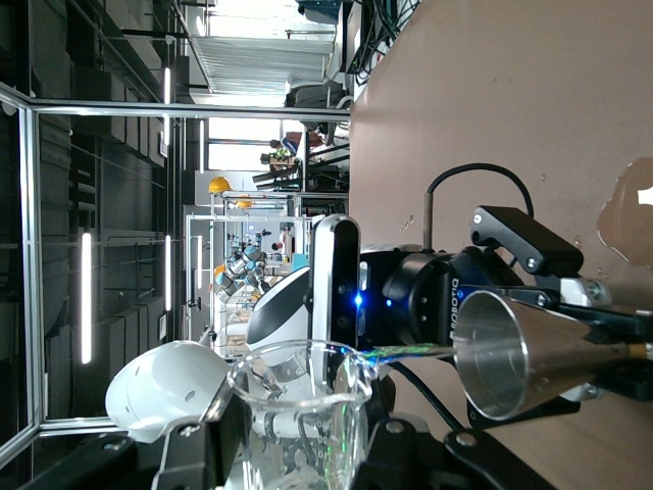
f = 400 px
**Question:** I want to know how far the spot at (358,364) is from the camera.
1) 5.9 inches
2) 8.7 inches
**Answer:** 1)

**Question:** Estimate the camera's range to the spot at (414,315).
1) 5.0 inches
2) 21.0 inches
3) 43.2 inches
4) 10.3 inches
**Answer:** 4)

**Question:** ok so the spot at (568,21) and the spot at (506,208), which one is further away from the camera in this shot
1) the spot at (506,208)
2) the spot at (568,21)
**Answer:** 2)

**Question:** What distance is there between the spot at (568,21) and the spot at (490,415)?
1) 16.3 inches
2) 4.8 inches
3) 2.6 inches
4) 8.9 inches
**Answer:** 1)

